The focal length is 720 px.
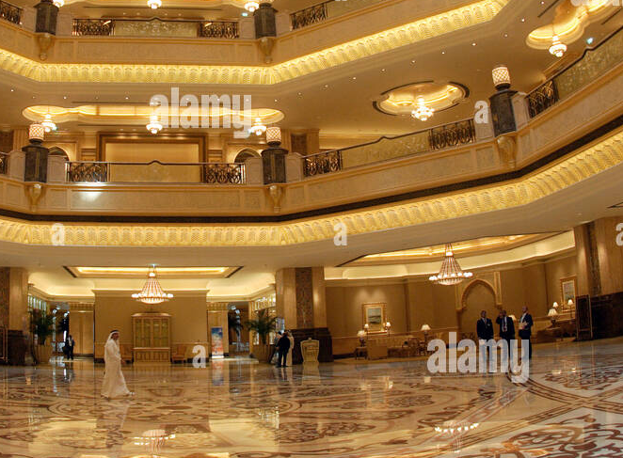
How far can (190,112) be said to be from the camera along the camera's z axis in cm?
1829

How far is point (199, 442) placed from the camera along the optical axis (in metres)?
5.58

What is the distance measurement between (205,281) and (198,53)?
24.6ft

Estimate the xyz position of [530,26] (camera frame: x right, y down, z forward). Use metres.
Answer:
(4.52, -4.27, 15.66)

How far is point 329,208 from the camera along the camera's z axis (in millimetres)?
16180

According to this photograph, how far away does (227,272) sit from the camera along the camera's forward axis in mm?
19701

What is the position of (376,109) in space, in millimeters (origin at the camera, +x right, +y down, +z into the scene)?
(1655, -3121, 19000)

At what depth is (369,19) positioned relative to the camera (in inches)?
660

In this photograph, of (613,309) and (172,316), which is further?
(172,316)

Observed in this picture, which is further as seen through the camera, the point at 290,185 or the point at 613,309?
the point at 290,185

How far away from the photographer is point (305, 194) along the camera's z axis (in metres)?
16.6

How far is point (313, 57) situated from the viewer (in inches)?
680

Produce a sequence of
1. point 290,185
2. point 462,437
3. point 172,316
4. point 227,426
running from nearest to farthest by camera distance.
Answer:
point 462,437, point 227,426, point 290,185, point 172,316

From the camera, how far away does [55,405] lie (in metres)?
8.07

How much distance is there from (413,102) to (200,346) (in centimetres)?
899

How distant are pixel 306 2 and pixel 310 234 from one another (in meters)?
7.64

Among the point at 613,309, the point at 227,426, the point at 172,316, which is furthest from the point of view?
the point at 172,316

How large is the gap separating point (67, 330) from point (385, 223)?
12076 millimetres

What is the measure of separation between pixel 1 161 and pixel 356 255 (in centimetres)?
834

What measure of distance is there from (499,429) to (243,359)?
17738 millimetres

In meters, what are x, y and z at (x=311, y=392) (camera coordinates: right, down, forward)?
(-0.05, 2.13, 9.84)

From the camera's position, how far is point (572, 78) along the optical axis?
42.3ft
